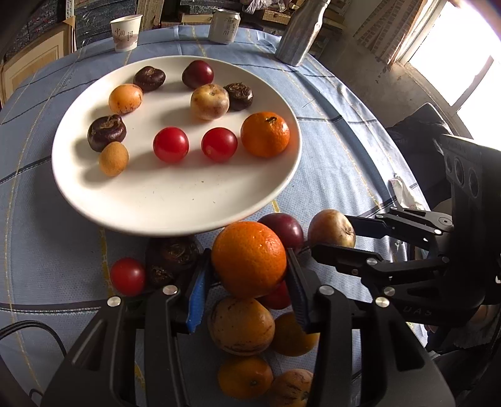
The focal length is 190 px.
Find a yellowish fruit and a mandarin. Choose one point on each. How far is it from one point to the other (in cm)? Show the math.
Yellowish fruit: pixel (241, 326), depth: about 9.5 cm
Mandarin: pixel (265, 134), depth: about 15.7 cm
Offset in the image plane: about 13.1 cm
Depth offset = 15.7 - 9.5 = 6.2 cm
Total distance = sqrt(offset in the image plane^2 + depth offset^2) = sqrt(13.1^2 + 6.2^2) = 14.5 cm
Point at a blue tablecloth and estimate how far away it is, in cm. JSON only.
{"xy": [338, 150], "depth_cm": 25.1}
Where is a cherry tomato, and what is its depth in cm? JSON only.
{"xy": [127, 275], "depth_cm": 10.1}
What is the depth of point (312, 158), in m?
0.225
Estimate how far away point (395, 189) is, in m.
0.259
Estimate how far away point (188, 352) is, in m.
0.108
